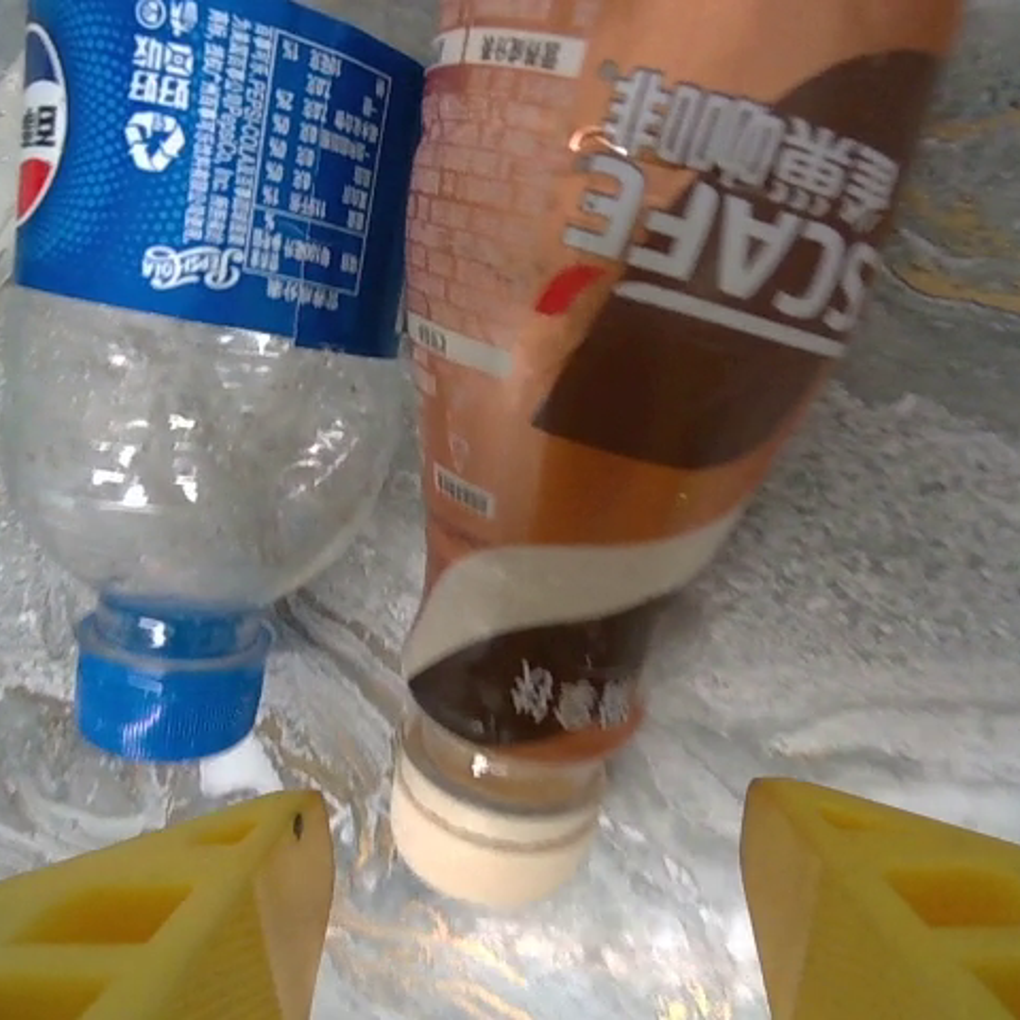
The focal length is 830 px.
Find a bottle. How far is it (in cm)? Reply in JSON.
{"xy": [200, 419], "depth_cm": 11.3}
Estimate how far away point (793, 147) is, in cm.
8.1
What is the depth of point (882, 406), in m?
0.12
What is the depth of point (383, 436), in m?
0.13
